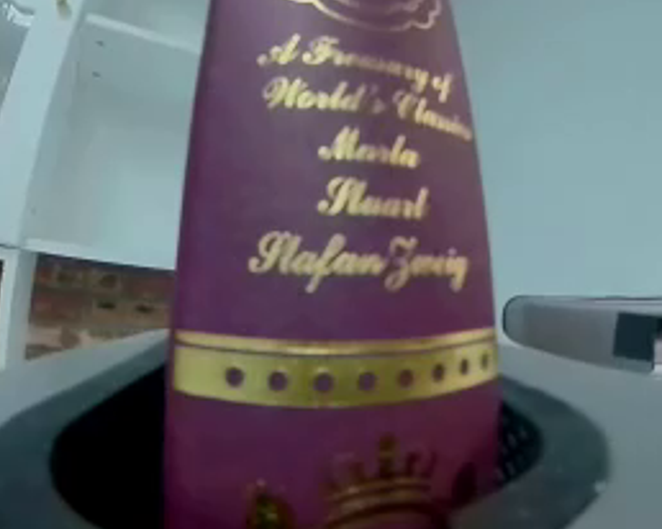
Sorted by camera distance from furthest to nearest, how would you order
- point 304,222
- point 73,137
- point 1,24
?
point 73,137 > point 1,24 > point 304,222

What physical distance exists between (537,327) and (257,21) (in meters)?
0.189

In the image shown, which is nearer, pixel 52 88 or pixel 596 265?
pixel 52 88

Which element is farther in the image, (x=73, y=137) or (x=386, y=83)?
(x=73, y=137)

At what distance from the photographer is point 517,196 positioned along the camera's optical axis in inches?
38.46

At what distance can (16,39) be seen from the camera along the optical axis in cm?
34.0

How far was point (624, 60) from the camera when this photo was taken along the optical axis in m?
0.710

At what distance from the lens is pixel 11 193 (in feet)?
1.190

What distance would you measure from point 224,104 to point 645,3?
1.099 m

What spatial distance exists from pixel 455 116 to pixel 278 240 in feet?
0.139

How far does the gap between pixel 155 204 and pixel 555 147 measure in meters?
0.940

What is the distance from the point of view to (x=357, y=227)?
0.062 m

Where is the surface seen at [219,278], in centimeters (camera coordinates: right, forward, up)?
(-1.8, 6.4, -0.3)

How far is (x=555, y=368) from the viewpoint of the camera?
0.274ft

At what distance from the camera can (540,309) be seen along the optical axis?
186mm

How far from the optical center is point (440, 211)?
68 millimetres

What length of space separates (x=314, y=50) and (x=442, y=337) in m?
0.055

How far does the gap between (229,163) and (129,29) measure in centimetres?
54.4

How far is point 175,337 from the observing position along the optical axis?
0.229 ft

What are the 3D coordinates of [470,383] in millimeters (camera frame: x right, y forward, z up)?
(26, 74, -23)

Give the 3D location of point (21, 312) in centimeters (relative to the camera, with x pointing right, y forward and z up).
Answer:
(-45.0, 49.6, -9.9)

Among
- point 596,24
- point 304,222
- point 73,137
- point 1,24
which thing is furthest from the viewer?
point 596,24

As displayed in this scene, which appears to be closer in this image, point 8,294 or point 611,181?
point 8,294
